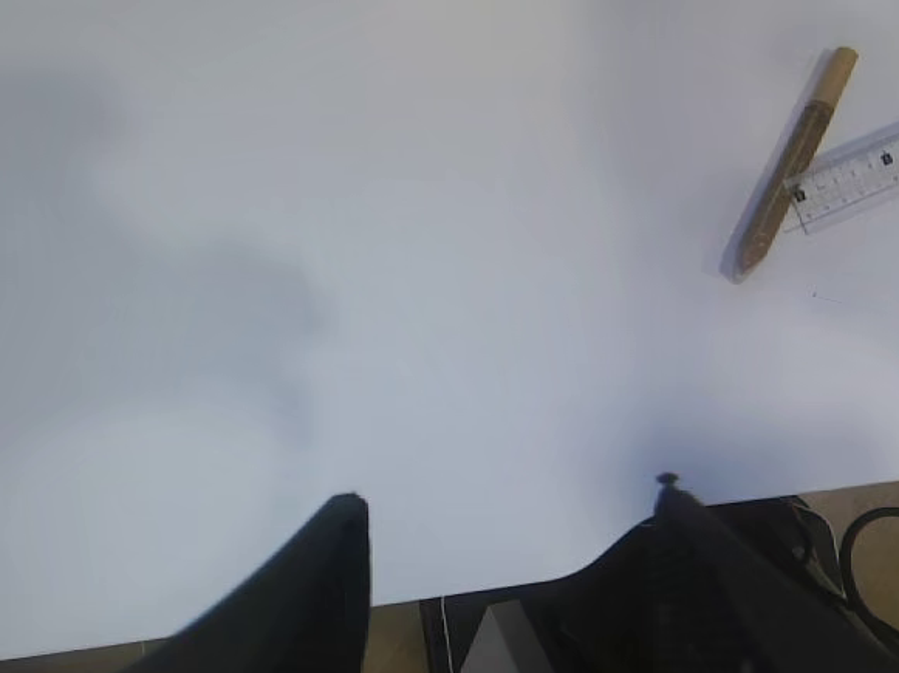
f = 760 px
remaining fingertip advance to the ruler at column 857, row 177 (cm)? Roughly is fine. 30 centimetres
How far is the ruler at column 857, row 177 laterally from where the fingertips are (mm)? right by 181 millimetres
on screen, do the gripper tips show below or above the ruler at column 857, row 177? below
